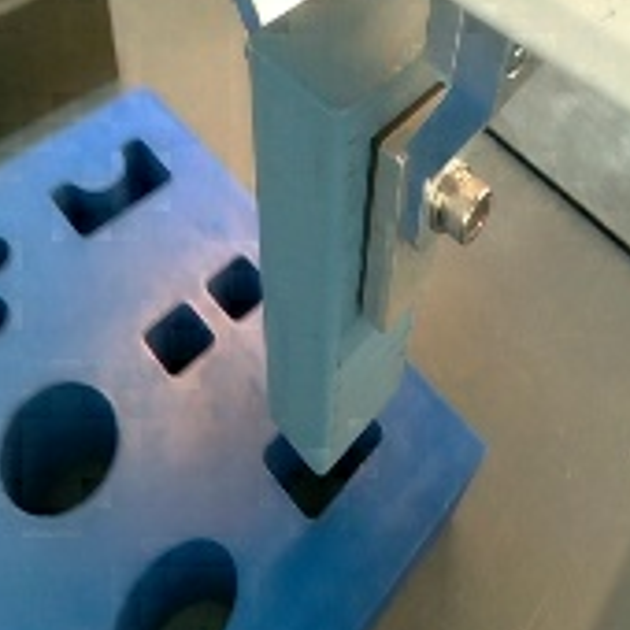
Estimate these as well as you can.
checking depth order, the spot at <179, 246> or the spot at <20, 446> nearer the camera?
spot at <20, 446>

camera to the spot at <79, 176> distance pls
In mm, please. Just the number.
280

Check whether the spot at <198, 428> lies at a greater depth than the spot at <554, 116>. Return a boolean.
False

